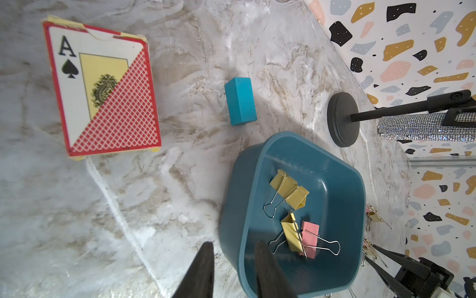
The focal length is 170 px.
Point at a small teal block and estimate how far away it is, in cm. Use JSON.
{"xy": [240, 100], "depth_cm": 19.9}
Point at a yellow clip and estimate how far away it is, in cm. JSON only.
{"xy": [372, 215], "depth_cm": 43.0}
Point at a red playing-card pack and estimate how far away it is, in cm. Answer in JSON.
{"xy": [103, 87], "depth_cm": 13.3}
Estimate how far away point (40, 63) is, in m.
0.13
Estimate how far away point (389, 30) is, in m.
0.34
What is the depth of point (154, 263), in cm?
16.6
